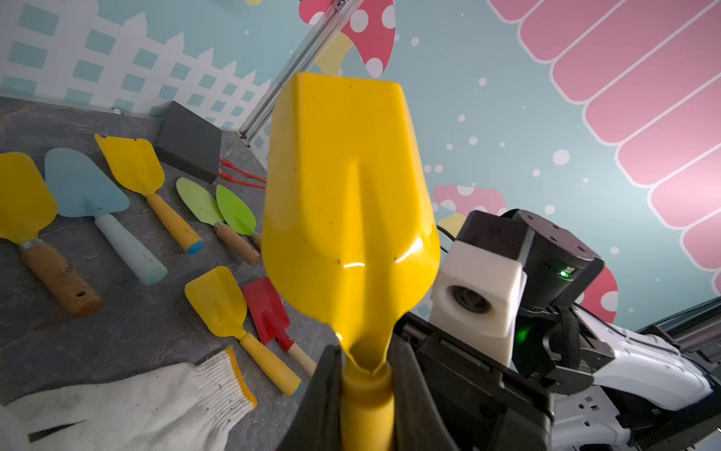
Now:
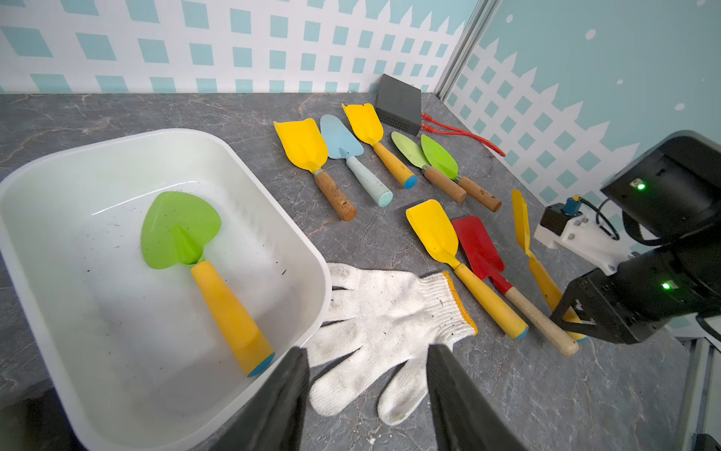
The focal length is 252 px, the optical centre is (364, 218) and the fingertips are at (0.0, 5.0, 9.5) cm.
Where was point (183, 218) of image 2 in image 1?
out of view
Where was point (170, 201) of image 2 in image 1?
out of view
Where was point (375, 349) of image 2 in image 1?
out of view
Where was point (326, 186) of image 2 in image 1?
[45, 269]
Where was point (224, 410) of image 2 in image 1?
out of view
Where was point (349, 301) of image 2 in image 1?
[74, 443]
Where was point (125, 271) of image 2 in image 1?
out of view
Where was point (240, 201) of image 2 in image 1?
out of view
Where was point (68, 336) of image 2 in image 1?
out of view
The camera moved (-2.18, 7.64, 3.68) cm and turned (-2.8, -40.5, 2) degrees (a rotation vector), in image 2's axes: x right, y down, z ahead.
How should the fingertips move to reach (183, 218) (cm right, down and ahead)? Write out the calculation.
In image 1: out of view, so can't triangulate
Depth ≈ 24.4 cm
Right of the camera = (x − centre x) × depth / focal length = (183 − 364) × 24.4 / 252 = -17.5 cm
Down from the camera = (y − centre y) × depth / focal length = (218 − 218) × 24.4 / 252 = 0.0 cm
Offset = (right, down, depth) − fingertips = (-17.5, 0.0, 24.4) − (0.0, 5.0, 9.5) = (-17.5, -5.0, 14.9) cm
Is that point where the fingertips would close? no
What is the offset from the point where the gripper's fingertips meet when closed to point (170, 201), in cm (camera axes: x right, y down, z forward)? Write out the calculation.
In image 1: out of view, so can't triangulate
Depth ≈ 25.7 cm
Right of the camera = (x − centre x) × depth / focal length = (170 − 364) × 25.7 / 252 = -19.8 cm
Down from the camera = (y − centre y) × depth / focal length = (201 − 218) × 25.7 / 252 = -1.7 cm
Offset = (right, down, depth) − fingertips = (-19.8, -1.7, 25.7) − (0.0, 5.0, 9.5) = (-19.8, -6.7, 16.2) cm
Is that point where the fingertips would close? no
